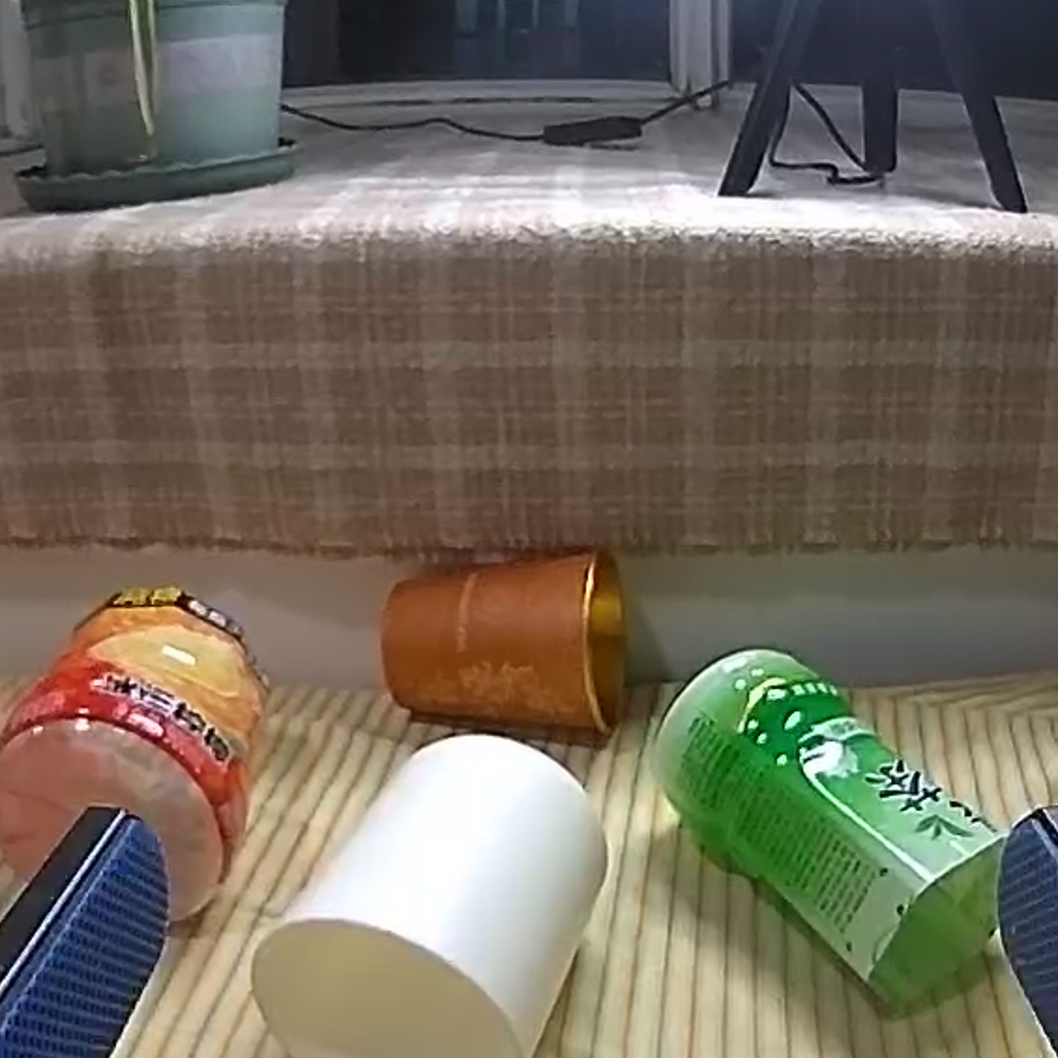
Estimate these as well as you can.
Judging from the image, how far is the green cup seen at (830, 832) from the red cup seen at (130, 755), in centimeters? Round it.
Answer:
21 centimeters.
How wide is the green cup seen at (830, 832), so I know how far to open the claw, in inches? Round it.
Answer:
2 inches.
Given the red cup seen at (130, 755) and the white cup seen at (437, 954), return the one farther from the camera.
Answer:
The red cup.
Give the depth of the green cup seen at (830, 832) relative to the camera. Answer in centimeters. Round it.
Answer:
32 centimeters.
